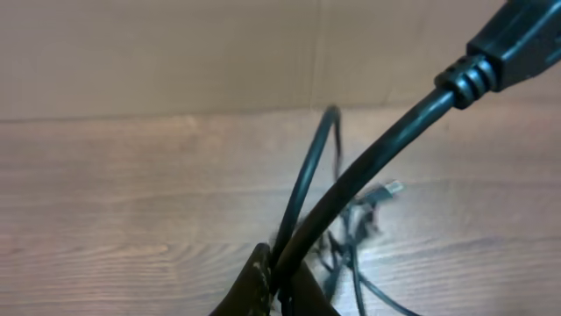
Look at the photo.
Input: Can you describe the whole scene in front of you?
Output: A thick black cable runs from the bottom of the view up to a moulded black end at the top right. Behind it, more of the dark cable loops and tangles over a brown wood-grain surface. A plain beige surface fills the top of the background.
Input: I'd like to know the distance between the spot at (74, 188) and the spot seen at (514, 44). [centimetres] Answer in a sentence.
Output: The distance is about 64.1 cm.
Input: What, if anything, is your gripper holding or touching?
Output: Dark gripper tips at the bottom edge appear to be pinching a black cable.
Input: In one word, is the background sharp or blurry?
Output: Blurry
